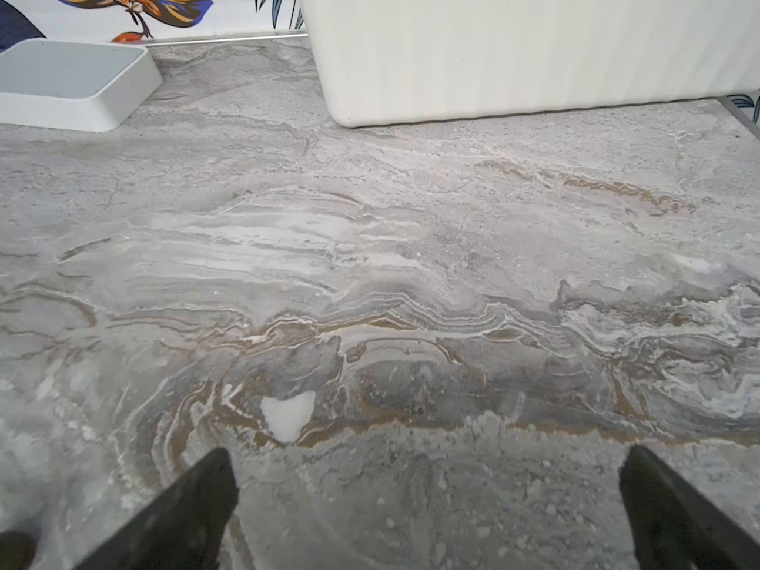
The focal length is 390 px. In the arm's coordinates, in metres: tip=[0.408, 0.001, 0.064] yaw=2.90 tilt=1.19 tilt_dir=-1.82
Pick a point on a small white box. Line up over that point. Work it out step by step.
Small white box: pixel (47, 83)
Going straight down, the gripper lands at: (432, 515)
Error right in the image ≈ -0.258 m
Error up in the image ≈ 0.223 m
Image right, in the arm's axes = (cos(yaw), sin(yaw)) = (cos(2.90), sin(2.90)) = (-0.971, 0.239)
Image up, in the arm's axes = (-sin(yaw), cos(yaw)) = (-0.239, -0.971)
Move = error right · image right + error up · image up = -0.258 · (-0.971, 0.239) + 0.223 · (-0.239, -0.971) = (0.197, -0.278) m
Target = tip + move = (0.408, 0.001) + (0.197, -0.278) = (0.605, -0.277) m
Distance to move = √(0.197² + (-0.278)²) = 0.341 m
Lined up before the move (within 0.02 m)? 0.341 ≥ 0.02, so no
